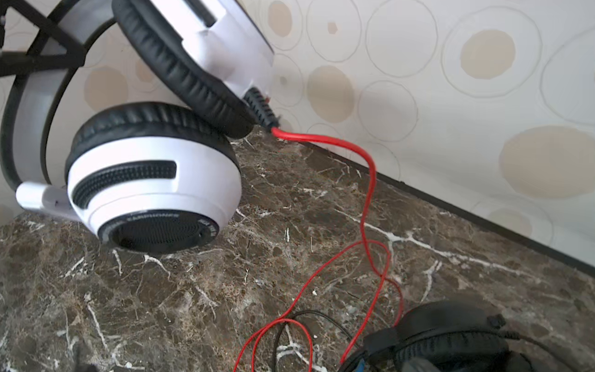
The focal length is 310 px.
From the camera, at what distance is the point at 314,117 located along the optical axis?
0.659m

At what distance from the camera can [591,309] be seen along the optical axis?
0.420m

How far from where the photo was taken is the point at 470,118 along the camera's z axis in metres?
0.482

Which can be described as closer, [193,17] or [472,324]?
[193,17]

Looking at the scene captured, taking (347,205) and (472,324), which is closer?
(472,324)

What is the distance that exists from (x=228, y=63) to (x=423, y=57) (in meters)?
0.399

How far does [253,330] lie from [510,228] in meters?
0.415

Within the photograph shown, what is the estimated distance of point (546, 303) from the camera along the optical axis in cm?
42.6

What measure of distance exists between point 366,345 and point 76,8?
401 millimetres

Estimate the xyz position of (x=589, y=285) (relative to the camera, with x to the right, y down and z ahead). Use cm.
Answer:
(35.9, 11.8, 44.1)

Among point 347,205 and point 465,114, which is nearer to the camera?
point 465,114

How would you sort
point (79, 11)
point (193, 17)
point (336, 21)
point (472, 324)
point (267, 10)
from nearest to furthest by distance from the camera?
point (193, 17) → point (79, 11) → point (472, 324) → point (336, 21) → point (267, 10)

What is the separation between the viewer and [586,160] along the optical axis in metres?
0.427

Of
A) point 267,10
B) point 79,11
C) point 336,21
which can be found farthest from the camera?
point 267,10

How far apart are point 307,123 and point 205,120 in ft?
1.762

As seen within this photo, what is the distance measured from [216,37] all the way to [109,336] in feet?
1.412

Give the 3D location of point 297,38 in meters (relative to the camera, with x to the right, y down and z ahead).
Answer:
(-0.005, -0.250, 0.582)

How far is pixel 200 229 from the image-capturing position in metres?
0.165

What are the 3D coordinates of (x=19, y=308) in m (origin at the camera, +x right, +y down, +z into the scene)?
(-0.441, 0.182, 0.426)

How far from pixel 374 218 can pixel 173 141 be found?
1.413ft

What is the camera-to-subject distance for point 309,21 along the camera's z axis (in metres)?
0.548

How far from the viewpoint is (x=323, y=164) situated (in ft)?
2.035

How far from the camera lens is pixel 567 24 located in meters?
0.371
